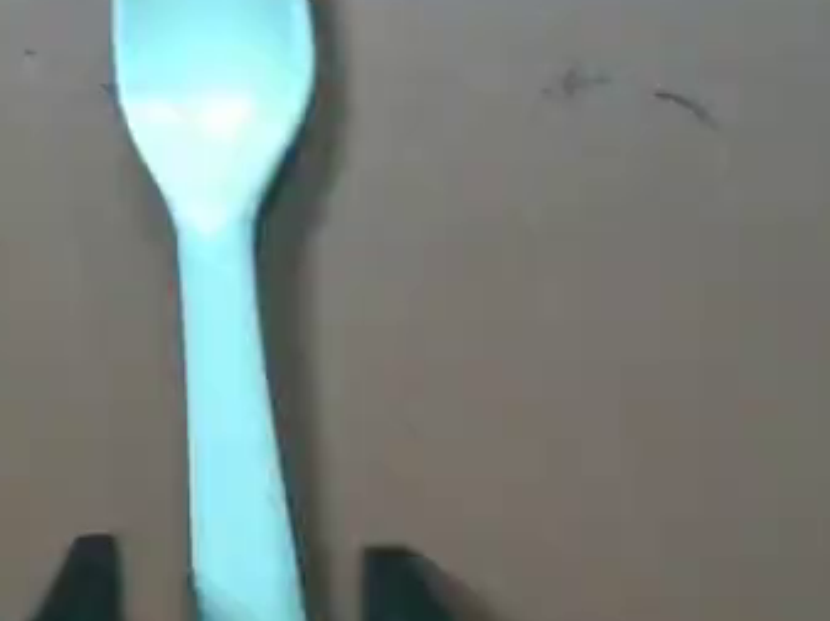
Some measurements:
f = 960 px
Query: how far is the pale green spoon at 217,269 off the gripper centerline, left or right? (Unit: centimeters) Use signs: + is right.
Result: -0.5
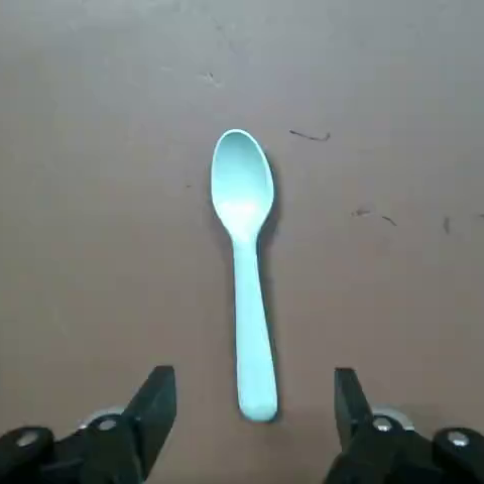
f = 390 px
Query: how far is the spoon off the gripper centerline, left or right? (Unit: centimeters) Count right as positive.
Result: -0.8
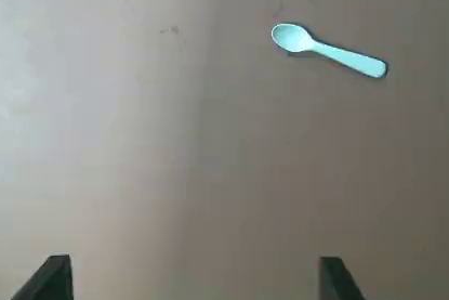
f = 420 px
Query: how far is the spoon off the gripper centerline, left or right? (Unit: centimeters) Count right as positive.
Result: 14.6
